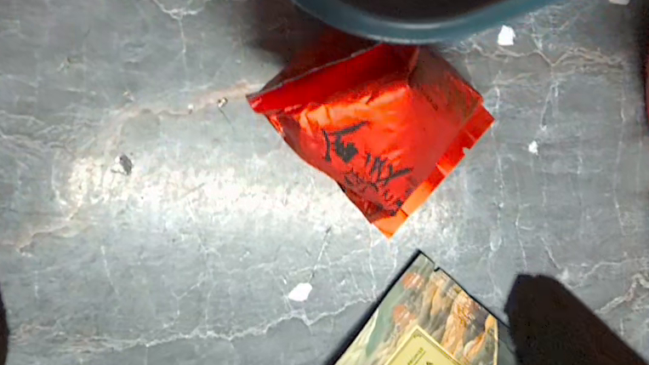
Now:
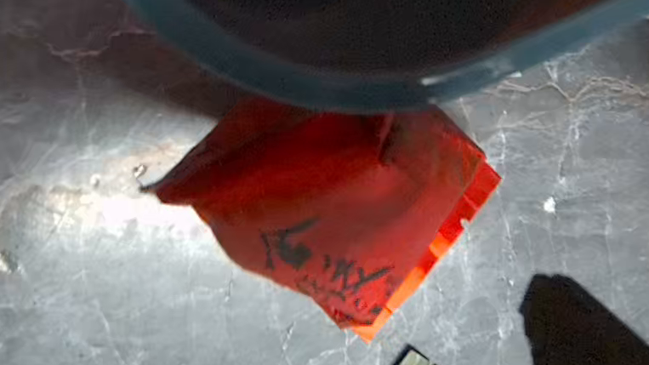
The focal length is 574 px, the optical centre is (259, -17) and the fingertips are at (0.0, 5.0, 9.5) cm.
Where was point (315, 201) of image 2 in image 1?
[361, 111]
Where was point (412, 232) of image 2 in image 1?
[427, 144]
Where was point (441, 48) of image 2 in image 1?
[452, 4]
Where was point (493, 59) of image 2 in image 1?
[492, 10]
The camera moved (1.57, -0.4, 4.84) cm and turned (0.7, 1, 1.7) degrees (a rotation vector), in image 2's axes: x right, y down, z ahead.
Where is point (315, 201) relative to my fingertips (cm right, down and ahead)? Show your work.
Match in image 1: (361, 111)
Lens distortion: small
Corrected for the turn = (361, 111) rotated by (-0.7, -1, -1.7) degrees = (355, 115)
Disparity in y = 115 - 201 = -86 px
Pixels from centre = 115 - (-17) = 132 px
Depth = (focal length * move down - pixels from centre * move ahead) / disparity = (574 * (-0.4) - 132 * 4.84) / (-86) = (-229.6 - 638.88) / (-86) = -868.48 / (-86) = 10.1 cm
Right of the camera: about 1.0 cm
Down from the camera: about 3.6 cm
Offset = (right, down, depth) - fingertips = (1.0, 3.6, 10.1) - (0.0, 5.0, 9.5) = (1.0, -1.4, 0.6) cm
Between the fingers? maybe
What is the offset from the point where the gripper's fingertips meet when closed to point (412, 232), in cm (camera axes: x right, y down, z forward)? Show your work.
Match in image 1: (427, 144)
Lens distortion: small
Corrected for the turn = (427, 144) rotated by (-0.7, -1, -1.7) degrees = (422, 146)
Disparity in y = 146 - 232 = -86 px
Pixels from centre = 146 - (-17) = 163 px
Depth = (focal length * move down - pixels from centre * move ahead) / disparity = (574 * (-0.4) - 163 * 4.84) / (-86) = (-229.6 - 788.92) / (-86) = -1018.52 / (-86) = 11.8 cm
Right of the camera: about 3.2 cm
Down from the camera: about 4.8 cm
Offset = (right, down, depth) - fingertips = (3.2, 4.8, 11.8) - (0.0, 5.0, 9.5) = (3.2, -0.2, 2.3) cm
Between the fingers? no
